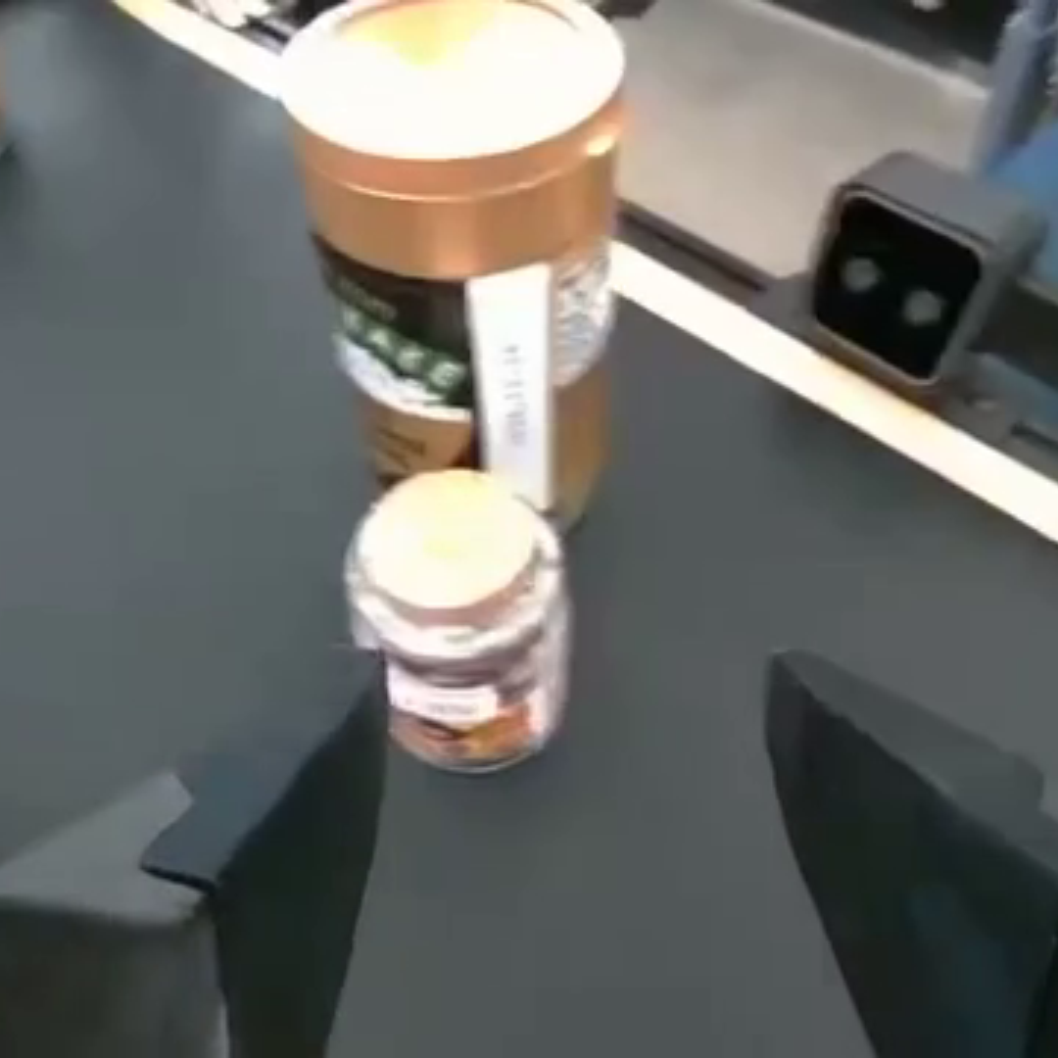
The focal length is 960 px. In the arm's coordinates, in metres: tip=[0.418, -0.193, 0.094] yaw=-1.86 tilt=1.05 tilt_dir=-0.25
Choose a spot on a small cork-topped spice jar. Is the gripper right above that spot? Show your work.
Small cork-topped spice jar: pixel (451, 562)
Spot straight below the gripper: (585, 952)
Gap right in the image ≈ -0.021 m
Gap up in the image ≈ 0.046 m
Image right, in the arm's axes = (cos(yaw), sin(yaw)) = (cos(-1.86), sin(-1.86)) = (-0.285, -0.958)
Image up, in the arm's axes = (-sin(yaw), cos(yaw)) = (0.958, -0.285)
Move = gap right × image right + gap up × image up = -0.021 × (-0.285, -0.958) + 0.046 × (0.958, -0.285) = (0.050, 0.007) m
New position = tip + move = (0.418, -0.193) + (0.050, 0.007) = (0.468, -0.186) m
Distance to move = √(0.050² + 0.007²) = 0.050 m
Lined up (within 0.02 m)? 0.050 ≥ 0.02, so no
